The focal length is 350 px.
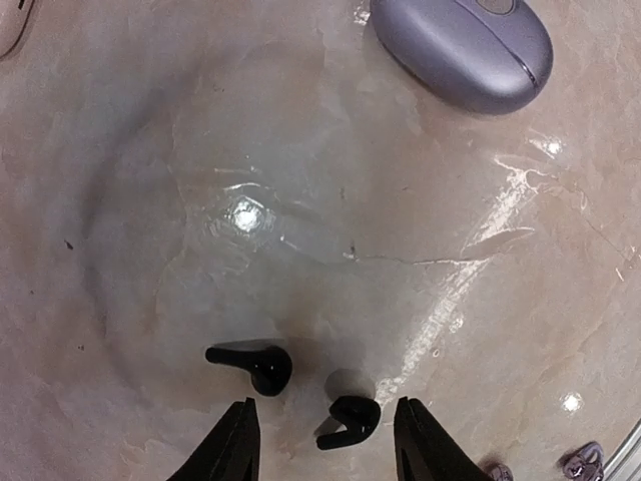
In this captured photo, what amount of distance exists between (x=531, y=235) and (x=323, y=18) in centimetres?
10.9

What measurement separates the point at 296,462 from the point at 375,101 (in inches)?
5.68

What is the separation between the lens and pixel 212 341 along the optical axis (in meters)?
0.124

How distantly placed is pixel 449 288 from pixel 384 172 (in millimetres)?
46

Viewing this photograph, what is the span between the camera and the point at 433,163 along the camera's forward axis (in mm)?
114

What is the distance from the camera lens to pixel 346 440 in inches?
4.90

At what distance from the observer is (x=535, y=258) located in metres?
0.117

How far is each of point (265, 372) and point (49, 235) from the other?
0.108m

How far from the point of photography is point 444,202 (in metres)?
0.115

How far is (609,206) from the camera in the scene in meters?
0.113

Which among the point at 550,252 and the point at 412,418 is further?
the point at 550,252

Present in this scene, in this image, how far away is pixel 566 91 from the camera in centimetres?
10.8

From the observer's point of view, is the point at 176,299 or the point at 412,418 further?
the point at 176,299

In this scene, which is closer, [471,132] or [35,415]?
[471,132]

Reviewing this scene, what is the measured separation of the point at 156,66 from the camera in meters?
0.111

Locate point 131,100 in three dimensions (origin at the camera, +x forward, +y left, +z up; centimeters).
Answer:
(11.3, 7.2, 5.3)

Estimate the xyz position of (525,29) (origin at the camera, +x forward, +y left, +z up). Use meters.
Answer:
(0.082, -0.062, 0.064)

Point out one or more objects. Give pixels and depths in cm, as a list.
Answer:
- closed lilac-grey case [463, 50]: 8.7 cm
